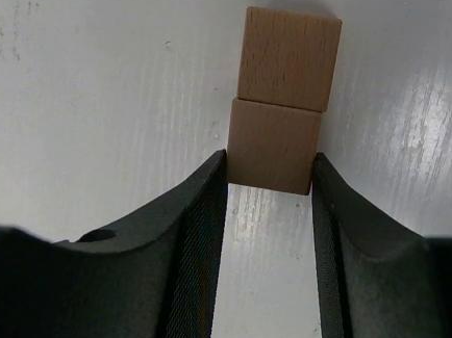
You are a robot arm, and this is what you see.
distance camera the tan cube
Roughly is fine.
13 cm
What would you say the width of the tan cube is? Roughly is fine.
3 cm
